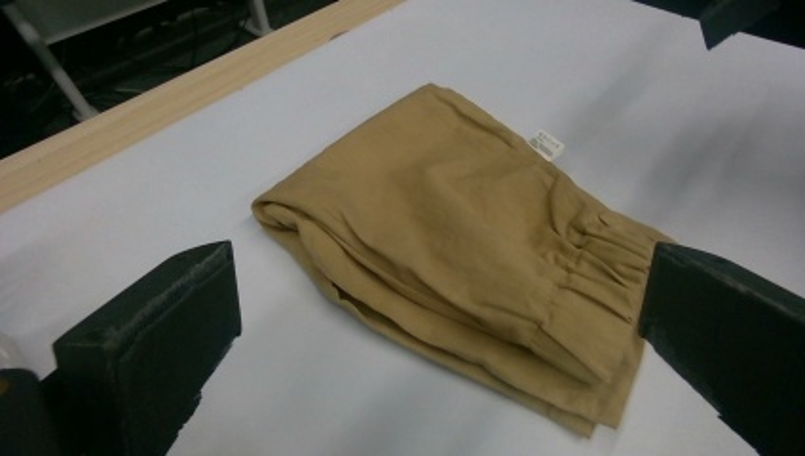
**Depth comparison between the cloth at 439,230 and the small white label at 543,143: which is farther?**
The small white label.

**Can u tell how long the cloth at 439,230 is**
Roughly 22.8 cm.

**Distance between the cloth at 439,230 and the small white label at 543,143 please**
Roughly 11.1 cm.

